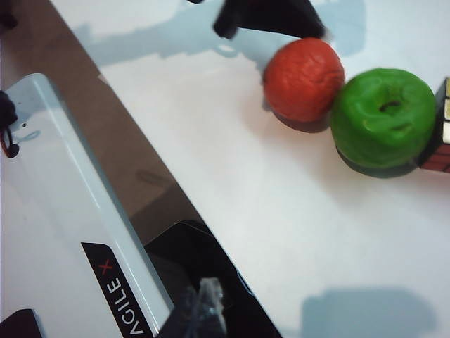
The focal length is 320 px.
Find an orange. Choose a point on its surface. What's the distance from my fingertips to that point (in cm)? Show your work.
Where the fingertips would meet: at (199, 292), depth ≈ 9.6 cm
Orange: at (304, 75), depth ≈ 27.0 cm
Ahead = object depth − fingertip depth = 27.0 − 9.6 = 17.4 cm
Right of the fingertips ≈ 7.2 cm
Down from the fingertips ≈ -11.5 cm
Total distance = √(ahead² + right² + down²) = √(17.4² + 7.2² + (-11.5)²) = 22.1 cm
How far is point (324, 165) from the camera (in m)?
0.310
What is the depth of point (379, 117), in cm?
24.2
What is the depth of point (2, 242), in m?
0.374
